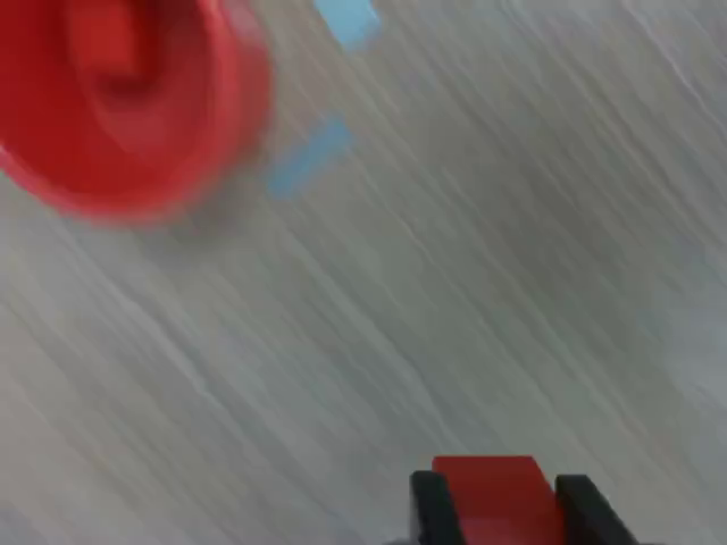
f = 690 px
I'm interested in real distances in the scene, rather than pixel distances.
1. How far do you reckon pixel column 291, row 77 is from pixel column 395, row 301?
~102 millimetres
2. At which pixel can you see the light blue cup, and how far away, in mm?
no light blue cup visible
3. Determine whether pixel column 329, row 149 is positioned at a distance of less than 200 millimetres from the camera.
nope
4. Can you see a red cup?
yep
